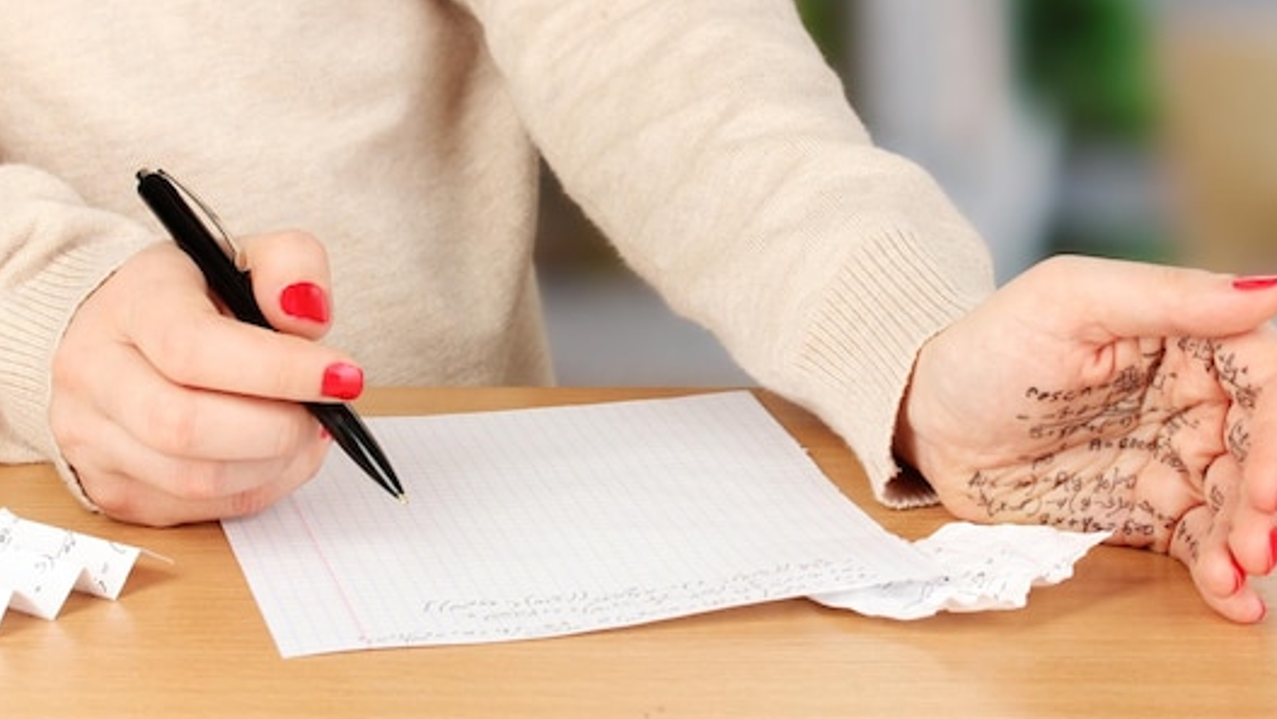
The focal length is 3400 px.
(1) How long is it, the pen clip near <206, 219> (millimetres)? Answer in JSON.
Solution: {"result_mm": 44}
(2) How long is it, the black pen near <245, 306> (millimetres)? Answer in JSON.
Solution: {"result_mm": 126}
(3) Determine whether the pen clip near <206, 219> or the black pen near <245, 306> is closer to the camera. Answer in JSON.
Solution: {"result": "black pen"}
